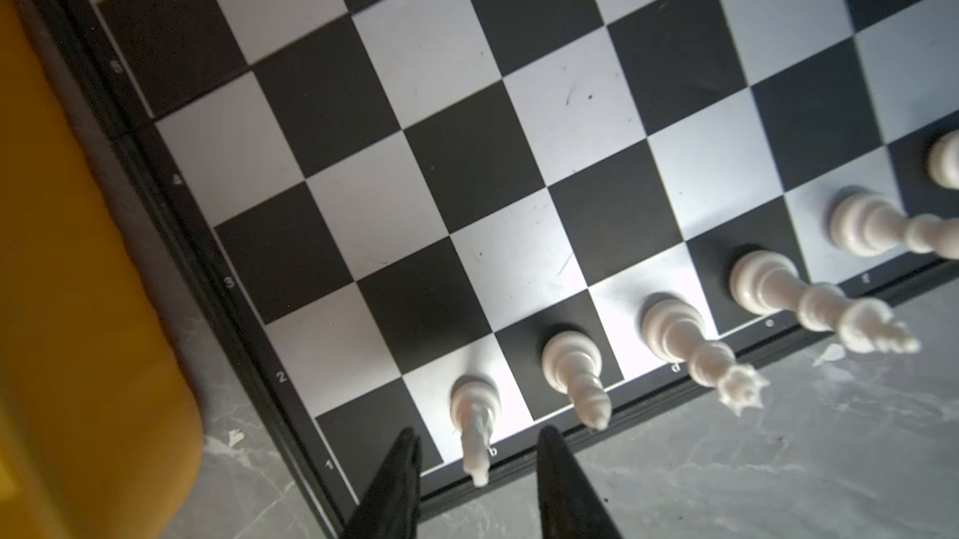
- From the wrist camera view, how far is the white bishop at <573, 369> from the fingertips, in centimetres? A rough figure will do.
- The fingertips are 4 cm from the white bishop at <573, 369>.
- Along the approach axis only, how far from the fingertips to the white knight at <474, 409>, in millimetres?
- That'd be 26 mm.
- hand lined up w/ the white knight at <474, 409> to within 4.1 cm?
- Yes
